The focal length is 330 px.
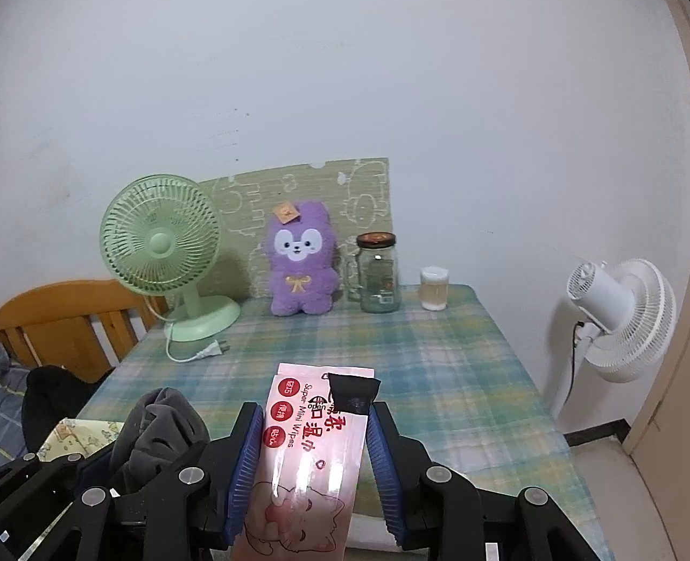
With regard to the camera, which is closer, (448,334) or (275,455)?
(275,455)

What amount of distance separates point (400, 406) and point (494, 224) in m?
0.480

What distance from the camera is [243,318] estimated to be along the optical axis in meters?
0.653

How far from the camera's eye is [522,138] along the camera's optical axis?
60.2 cm

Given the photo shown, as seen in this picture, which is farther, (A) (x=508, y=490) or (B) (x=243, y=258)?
(B) (x=243, y=258)

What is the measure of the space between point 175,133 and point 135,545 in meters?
0.741

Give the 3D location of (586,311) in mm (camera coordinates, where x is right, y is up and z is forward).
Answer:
(517, -44, 567)

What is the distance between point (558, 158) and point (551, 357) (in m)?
0.535

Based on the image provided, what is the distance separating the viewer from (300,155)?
63.1cm

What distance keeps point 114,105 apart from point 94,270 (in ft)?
1.429

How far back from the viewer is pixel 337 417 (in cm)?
11.1

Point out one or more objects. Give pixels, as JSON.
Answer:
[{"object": "white fan", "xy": [624, 319]}]

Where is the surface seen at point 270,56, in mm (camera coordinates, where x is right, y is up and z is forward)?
(-133, 461, 548)

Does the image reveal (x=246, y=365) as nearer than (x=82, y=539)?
No

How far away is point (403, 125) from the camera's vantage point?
60.7 cm

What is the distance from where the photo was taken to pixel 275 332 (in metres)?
0.590

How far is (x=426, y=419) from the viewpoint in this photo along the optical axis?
0.365m

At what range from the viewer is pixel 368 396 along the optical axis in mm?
116
